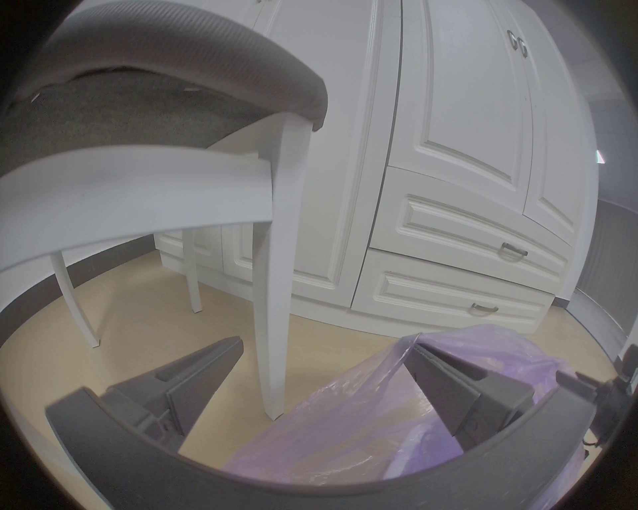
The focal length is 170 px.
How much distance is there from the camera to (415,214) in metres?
0.337

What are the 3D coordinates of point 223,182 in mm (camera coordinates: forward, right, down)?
(77, -49, -38)

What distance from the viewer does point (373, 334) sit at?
479mm

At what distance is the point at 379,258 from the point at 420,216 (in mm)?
131

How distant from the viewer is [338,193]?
35.9 centimetres

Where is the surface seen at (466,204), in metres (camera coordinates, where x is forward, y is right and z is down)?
(0.301, 0.328, -0.114)

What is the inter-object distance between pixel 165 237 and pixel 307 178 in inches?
23.80

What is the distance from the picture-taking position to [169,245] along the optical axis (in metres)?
0.527

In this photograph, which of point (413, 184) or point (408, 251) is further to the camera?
point (408, 251)

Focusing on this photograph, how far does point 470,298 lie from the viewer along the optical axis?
37.2 centimetres

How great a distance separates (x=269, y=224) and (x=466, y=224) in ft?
1.395

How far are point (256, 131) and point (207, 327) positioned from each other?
0.486 meters

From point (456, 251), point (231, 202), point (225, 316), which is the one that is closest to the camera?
point (231, 202)

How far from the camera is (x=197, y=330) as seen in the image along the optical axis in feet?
1.247

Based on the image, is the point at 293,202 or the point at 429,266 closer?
the point at 293,202

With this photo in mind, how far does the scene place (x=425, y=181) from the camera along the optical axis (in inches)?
12.13

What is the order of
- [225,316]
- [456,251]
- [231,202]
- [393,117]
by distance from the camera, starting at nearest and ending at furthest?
[231,202] < [393,117] < [456,251] < [225,316]

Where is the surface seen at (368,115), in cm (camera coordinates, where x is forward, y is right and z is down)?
(28.9, 10.3, -29.3)

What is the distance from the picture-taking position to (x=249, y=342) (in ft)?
1.289

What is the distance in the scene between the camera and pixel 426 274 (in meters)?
0.379

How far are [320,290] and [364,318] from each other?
0.504ft

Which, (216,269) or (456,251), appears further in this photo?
(216,269)
